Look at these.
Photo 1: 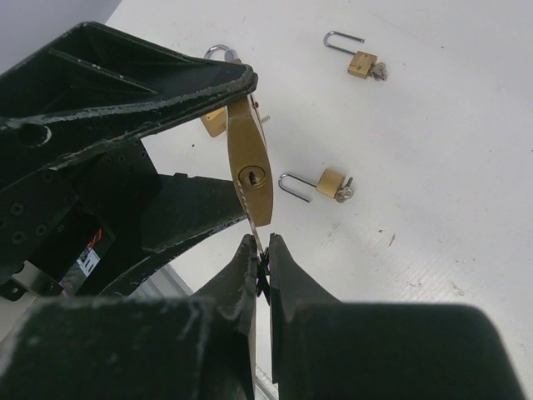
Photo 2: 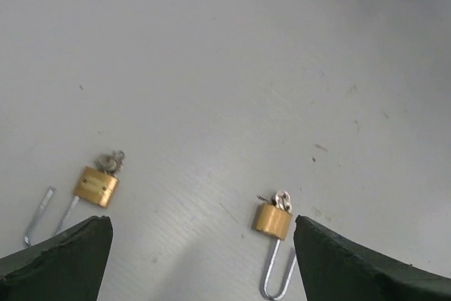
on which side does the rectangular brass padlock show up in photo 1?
Right
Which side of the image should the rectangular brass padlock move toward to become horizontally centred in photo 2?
Right
